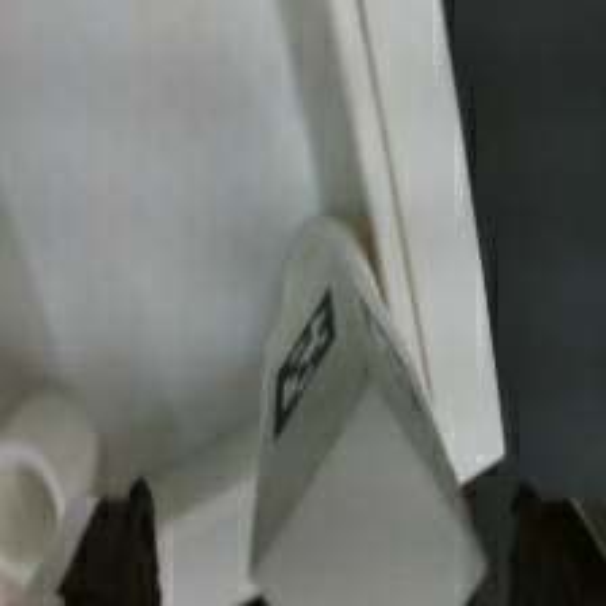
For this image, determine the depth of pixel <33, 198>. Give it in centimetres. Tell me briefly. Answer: 15.1 centimeters, roughly.
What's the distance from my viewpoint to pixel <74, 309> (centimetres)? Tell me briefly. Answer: I'd estimate 15.9 centimeters.
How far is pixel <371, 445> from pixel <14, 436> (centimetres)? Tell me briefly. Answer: My estimate is 13.2 centimeters.
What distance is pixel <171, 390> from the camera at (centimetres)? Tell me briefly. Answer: 16.6 centimeters from the camera.
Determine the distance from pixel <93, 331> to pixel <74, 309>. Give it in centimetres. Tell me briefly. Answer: Just about 0.8 centimeters.
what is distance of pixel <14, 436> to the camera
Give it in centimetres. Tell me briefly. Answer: 14.4 centimeters, roughly.
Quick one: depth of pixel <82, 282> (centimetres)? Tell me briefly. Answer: The depth is 15.7 centimeters.
